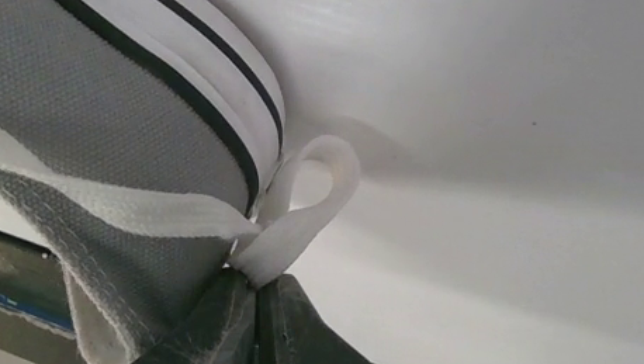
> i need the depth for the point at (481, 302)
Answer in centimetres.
19.3 centimeters
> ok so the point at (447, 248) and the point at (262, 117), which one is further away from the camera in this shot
the point at (447, 248)
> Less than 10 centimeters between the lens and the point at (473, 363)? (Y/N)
N
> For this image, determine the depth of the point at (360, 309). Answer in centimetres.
21.6 centimeters
